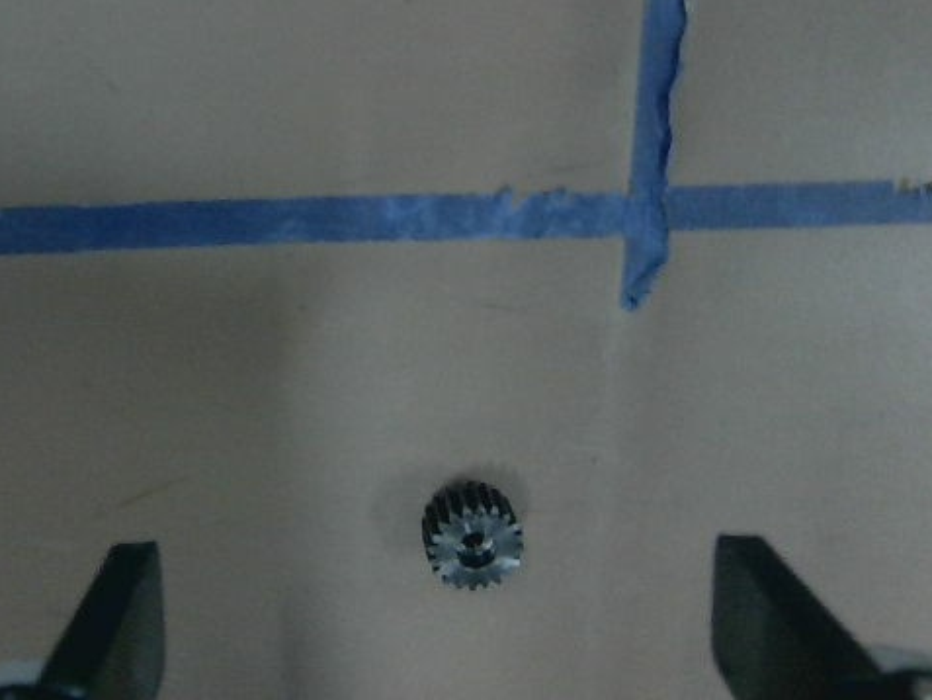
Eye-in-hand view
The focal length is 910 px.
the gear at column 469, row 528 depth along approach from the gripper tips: 4.3 centimetres
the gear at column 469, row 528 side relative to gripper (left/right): right
